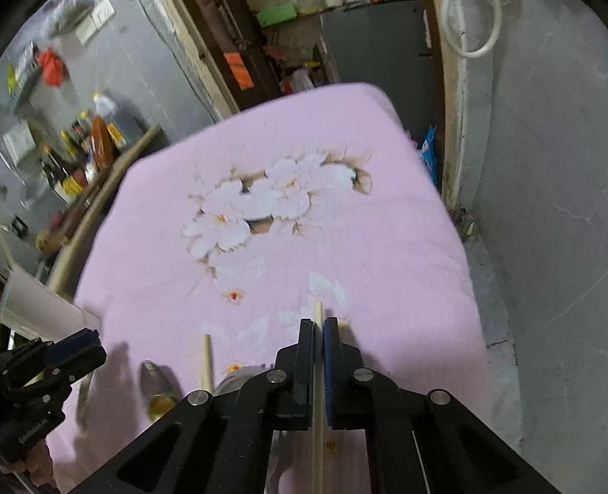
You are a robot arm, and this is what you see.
| the point at [238, 120] z distance from camera | 0.347 m |
| far object the point at [130, 225] vs the point at [188, 261] | The point at [130, 225] |
| depth reading for the point at [209, 140] | 0.345 m |
